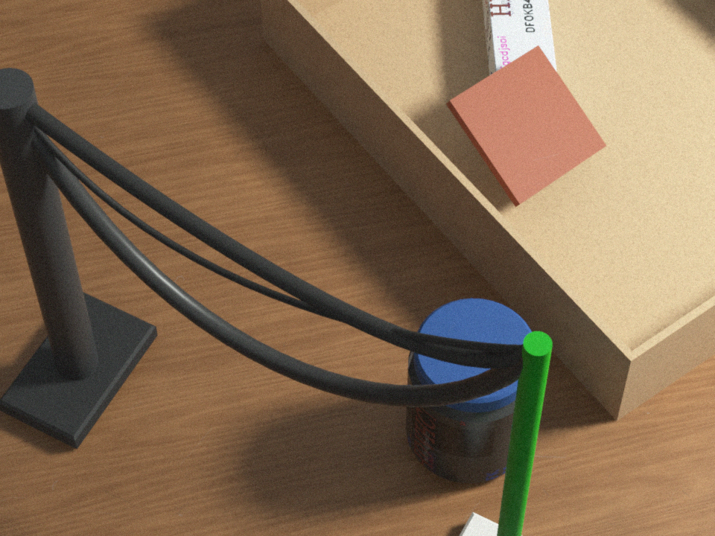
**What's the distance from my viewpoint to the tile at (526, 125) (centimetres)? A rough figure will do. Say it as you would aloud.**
One hundred twenty-four centimetres

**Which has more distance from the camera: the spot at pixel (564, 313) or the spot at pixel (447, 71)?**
The spot at pixel (447, 71)

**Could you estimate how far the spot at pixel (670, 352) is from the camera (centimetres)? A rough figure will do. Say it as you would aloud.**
One hundred fourteen centimetres

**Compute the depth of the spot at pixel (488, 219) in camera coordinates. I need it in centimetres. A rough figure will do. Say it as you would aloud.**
One hundred eighteen centimetres

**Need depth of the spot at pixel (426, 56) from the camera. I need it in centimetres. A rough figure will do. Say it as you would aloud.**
One hundred thirty-four centimetres

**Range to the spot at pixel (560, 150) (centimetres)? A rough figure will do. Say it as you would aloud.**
One hundred twenty-four centimetres

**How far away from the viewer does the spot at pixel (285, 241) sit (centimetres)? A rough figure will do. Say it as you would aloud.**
One hundred twenty-five centimetres

